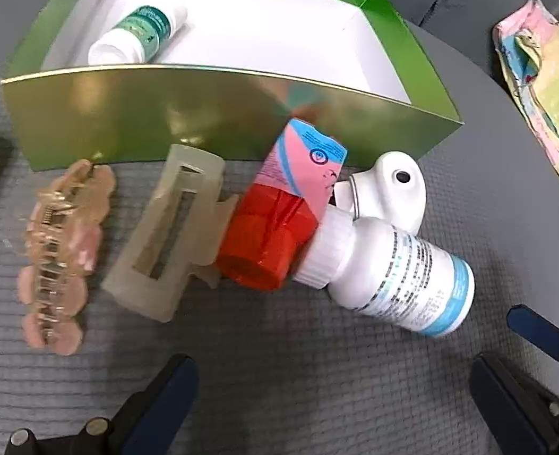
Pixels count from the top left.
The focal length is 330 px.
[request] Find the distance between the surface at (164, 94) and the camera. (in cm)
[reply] ~13.5 cm
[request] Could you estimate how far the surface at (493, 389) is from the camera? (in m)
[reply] ~0.071 m
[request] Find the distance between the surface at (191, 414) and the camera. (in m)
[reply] ~0.128 m
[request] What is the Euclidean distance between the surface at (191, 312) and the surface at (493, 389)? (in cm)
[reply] ~13.1 cm
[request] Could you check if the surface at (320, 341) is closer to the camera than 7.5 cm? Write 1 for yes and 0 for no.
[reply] 0
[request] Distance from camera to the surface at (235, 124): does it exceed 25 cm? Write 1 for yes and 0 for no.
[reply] 0
